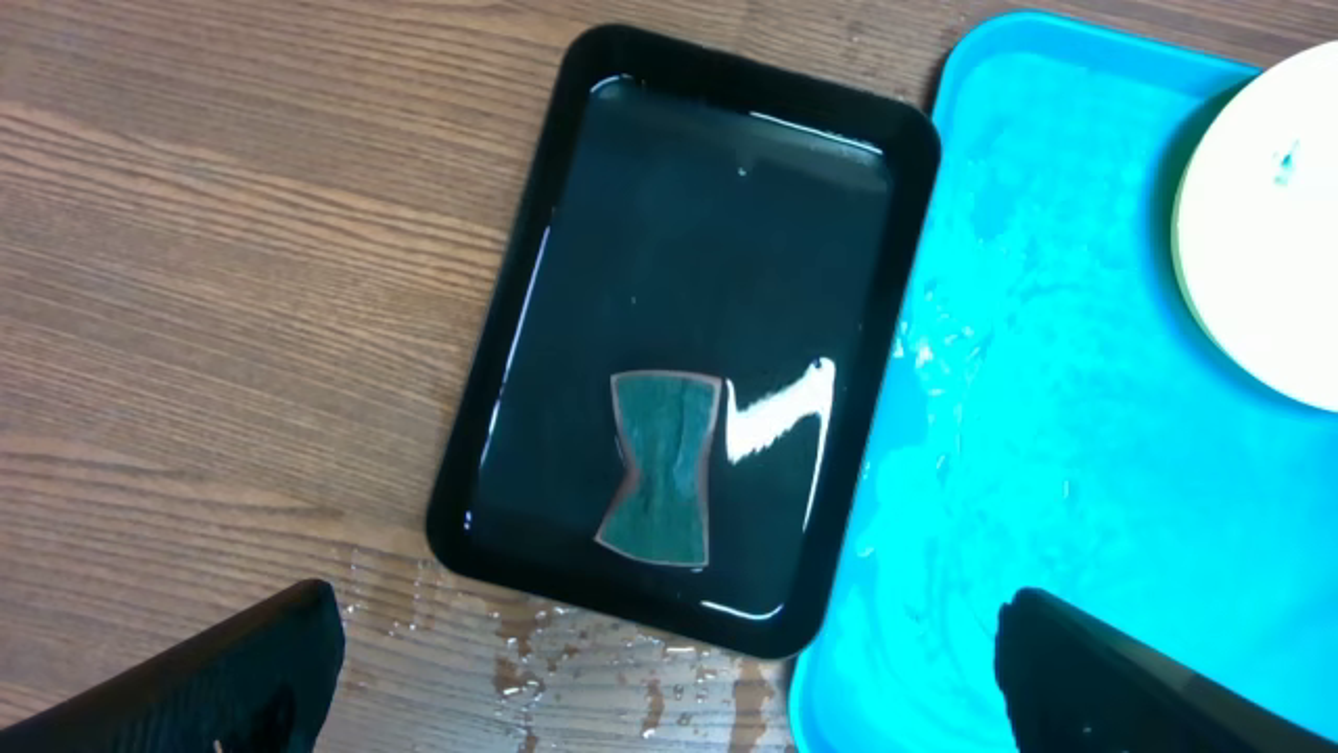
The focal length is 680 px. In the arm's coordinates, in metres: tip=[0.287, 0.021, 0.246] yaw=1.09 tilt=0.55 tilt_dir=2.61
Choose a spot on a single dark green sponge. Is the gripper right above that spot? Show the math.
Single dark green sponge: at (663, 465)
Going straight down, the gripper lands at: (655, 495)
Gap right in the picture ≈ 0.004 m
Gap up in the picture ≈ 0.013 m
Picture right, in the arm's axes = (cos(yaw), sin(yaw)) = (cos(1.09), sin(1.09)) = (0.462, 0.887)
Picture up, in the arm's axes = (-sin(yaw), cos(yaw)) = (-0.887, 0.462)
Move = gap right · picture right + gap up · picture up = 0.004 · (0.462, 0.887) + 0.013 · (-0.887, 0.462) = (-0.010, 0.010) m
Target = tip + move = (0.287, 0.021) + (-0.010, 0.010) = (0.277, 0.031) m
Length of the move = √((-0.010)² + 0.010²) = 0.014 m
Lined up (within 0.02 m)? 0.014 < 0.02, so yes
